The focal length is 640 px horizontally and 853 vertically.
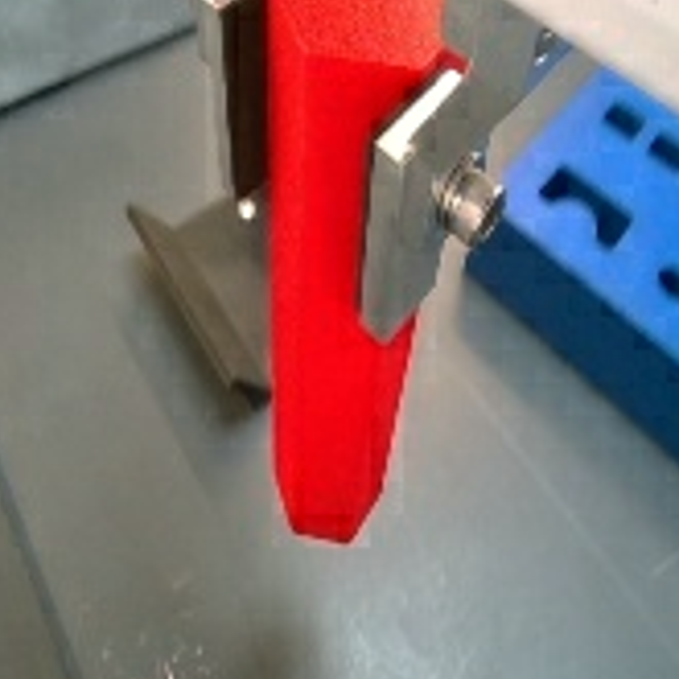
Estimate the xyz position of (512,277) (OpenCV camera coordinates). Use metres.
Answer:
(0.107, -0.029, 0.409)

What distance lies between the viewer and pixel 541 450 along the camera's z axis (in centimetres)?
37.4

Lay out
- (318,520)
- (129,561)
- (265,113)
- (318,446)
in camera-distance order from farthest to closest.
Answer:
(129,561)
(318,520)
(318,446)
(265,113)

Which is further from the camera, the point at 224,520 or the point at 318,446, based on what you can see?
the point at 224,520

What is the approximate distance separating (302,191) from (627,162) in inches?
13.95

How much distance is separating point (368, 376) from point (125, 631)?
0.202 m

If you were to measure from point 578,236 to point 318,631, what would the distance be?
22.5 centimetres

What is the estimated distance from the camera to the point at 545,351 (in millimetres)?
409

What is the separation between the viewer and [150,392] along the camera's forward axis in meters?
0.369

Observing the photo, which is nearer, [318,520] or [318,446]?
[318,446]

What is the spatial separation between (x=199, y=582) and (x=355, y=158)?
239 mm

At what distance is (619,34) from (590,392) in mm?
355

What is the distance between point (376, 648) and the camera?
0.313 metres

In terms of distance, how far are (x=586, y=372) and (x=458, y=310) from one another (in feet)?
0.265

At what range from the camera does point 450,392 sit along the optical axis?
38.8cm

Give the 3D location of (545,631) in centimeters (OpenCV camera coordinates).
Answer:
(10.2, 10.9, 32.5)

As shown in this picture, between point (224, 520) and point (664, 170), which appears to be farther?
point (664, 170)

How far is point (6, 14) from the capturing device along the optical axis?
0.467 meters

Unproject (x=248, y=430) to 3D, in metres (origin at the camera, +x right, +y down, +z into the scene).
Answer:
(-0.052, 0.039, 0.363)

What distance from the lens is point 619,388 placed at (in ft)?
1.266

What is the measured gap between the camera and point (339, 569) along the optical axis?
0.330 metres

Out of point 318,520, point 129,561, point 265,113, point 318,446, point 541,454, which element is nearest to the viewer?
point 265,113

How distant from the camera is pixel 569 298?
1.260 ft
